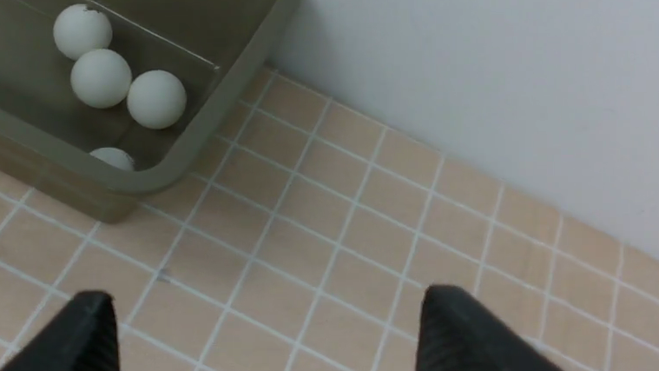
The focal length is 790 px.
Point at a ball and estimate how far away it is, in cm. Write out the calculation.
Position in the image: (102, 71)
Endpoints: (80, 57), (121, 99)
Size in pixels = √((121 - 80)² + (99 - 57)²) = 59 px
True size ≈ 4.0 cm
Distance = focal length × true size / size in pixels = 790 × 4.0 / 59 = 53.6 cm
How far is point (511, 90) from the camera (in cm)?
54.7
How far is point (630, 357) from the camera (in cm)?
52.4
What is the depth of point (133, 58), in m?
0.59
